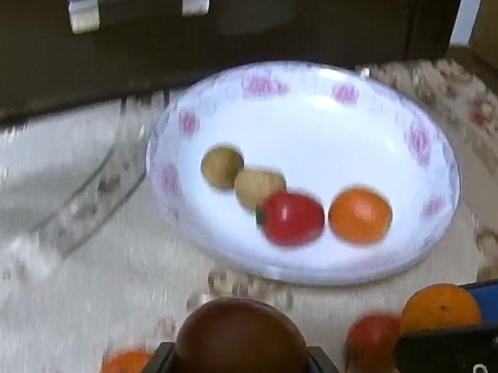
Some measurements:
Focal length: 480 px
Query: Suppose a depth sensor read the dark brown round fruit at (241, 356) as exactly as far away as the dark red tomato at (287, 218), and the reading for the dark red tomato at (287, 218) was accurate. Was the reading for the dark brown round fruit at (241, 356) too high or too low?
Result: Too high
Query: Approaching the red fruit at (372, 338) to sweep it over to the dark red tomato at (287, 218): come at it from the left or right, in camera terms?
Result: Right
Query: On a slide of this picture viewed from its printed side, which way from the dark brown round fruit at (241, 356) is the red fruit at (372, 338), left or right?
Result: Right
